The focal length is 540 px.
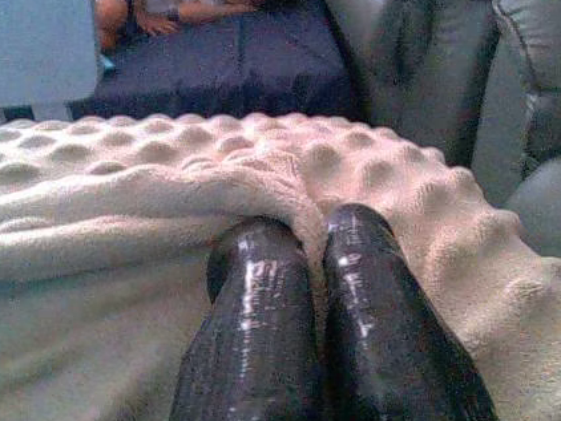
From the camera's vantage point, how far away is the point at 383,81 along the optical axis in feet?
3.504

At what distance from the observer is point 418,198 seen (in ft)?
0.444

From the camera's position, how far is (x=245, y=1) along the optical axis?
4.386 feet

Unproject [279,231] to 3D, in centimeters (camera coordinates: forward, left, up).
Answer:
(8.9, 0.0, -0.3)

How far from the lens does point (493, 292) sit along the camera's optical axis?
109mm

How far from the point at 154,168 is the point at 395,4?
91.4 cm

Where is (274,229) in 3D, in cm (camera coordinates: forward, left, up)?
(9.0, 0.1, -0.3)

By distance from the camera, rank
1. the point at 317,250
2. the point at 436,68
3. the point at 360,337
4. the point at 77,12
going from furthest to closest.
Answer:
the point at 436,68
the point at 77,12
the point at 317,250
the point at 360,337

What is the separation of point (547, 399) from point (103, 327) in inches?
3.03

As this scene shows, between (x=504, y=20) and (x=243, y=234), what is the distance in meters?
0.653

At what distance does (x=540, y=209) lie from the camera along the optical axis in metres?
0.593

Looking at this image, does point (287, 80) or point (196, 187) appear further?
point (287, 80)

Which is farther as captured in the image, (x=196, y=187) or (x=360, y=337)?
(x=196, y=187)

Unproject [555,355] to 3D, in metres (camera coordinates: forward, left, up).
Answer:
(0.094, -0.047, -0.025)

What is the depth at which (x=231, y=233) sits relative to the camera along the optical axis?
0.298 feet

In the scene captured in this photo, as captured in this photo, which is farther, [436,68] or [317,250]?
[436,68]

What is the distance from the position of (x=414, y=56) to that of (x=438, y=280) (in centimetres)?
91.8

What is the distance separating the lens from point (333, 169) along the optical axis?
0.148 meters

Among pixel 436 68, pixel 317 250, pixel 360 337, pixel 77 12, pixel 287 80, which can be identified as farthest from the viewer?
pixel 287 80

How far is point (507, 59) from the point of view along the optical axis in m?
0.678

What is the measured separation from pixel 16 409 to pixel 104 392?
0.014 meters

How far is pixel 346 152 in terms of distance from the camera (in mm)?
156
